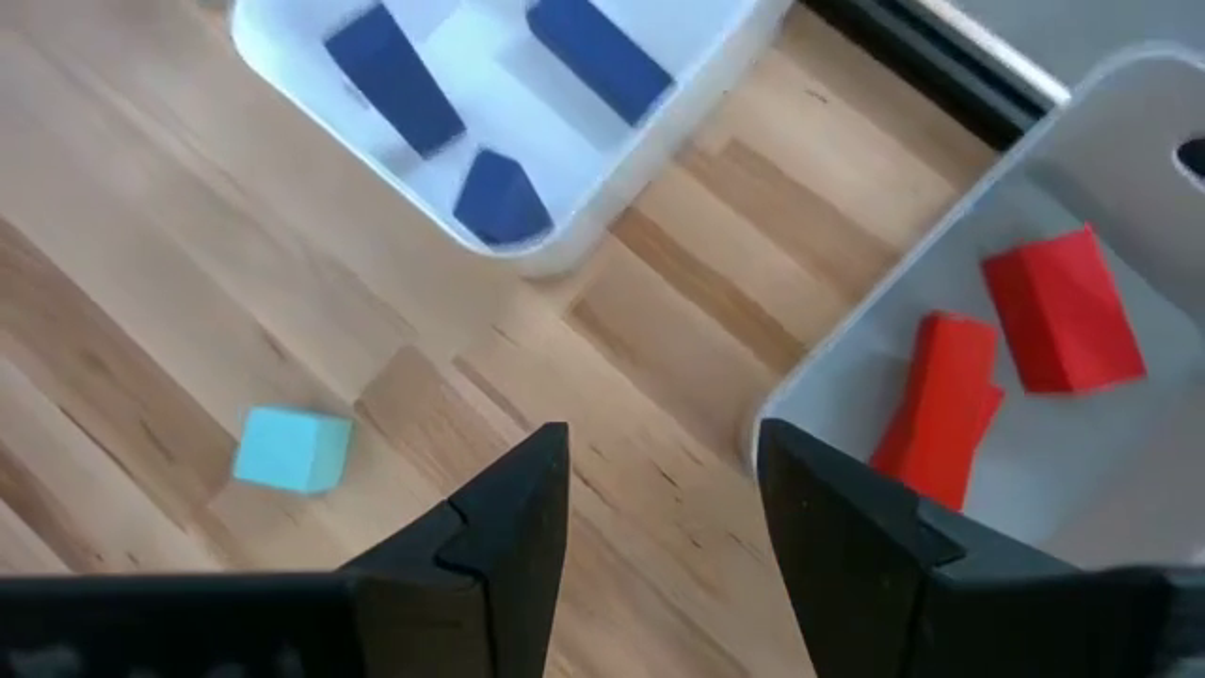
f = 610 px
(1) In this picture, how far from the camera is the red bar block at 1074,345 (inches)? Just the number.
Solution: 9
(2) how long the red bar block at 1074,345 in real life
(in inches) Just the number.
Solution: 2
